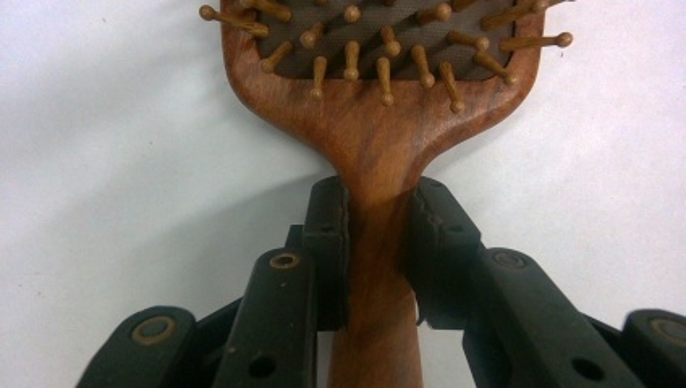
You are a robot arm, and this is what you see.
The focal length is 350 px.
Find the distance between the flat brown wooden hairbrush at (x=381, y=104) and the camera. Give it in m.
Around 0.083 metres.

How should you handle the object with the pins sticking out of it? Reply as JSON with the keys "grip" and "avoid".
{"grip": "hold it firmly by the handle", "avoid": "pressing on or bending the pins"}

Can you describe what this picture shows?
A brown wooden paddle hairbrush with wooden pins lies against a plain white surface, with its handle between two dark gripper fingers.

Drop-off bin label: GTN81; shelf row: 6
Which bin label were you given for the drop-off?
GTN81

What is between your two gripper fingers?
The handle of a wooden hairbrush

